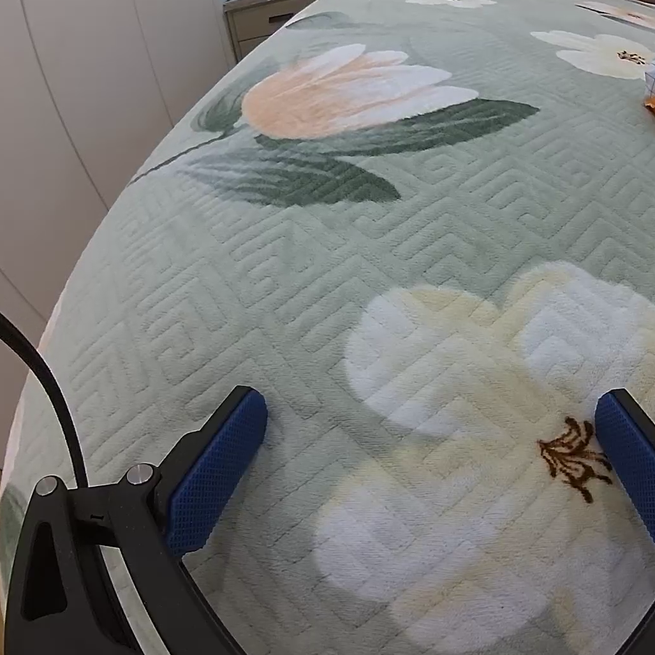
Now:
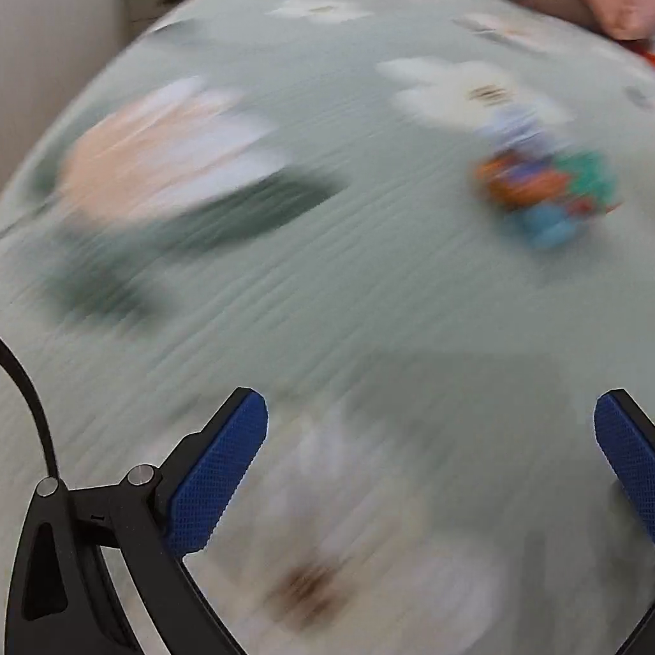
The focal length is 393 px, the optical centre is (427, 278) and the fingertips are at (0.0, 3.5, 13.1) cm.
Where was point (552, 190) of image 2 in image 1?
out of view
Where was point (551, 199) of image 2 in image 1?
out of view
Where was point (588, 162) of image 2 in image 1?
out of view
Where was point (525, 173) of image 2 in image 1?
out of view
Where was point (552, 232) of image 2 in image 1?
out of view
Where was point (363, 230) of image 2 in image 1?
[568, 138]
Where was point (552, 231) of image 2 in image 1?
out of view
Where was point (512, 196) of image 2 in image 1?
out of view
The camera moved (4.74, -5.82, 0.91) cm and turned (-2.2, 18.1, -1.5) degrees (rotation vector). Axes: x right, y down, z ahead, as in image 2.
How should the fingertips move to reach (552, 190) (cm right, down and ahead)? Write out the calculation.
In image 1: out of view, so can't triangulate
Depth by eye ~ 20.9 cm
Right of the camera ~ 7.0 cm
Down from the camera ~ -4.9 cm
Offset = (right, down, depth) - fingertips = (7.0, -4.9, 20.9) - (0.0, 3.5, 13.1) = (7.0, -8.4, 7.8) cm
Between the fingers? no
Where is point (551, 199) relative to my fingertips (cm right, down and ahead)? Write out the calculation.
In image 1: out of view, so can't triangulate
Depth by eye ~ 20.9 cm
Right of the camera ~ 6.9 cm
Down from the camera ~ -4.4 cm
Offset = (right, down, depth) - fingertips = (6.9, -4.4, 20.9) - (0.0, 3.5, 13.1) = (6.9, -7.9, 7.8) cm
Between the fingers? no
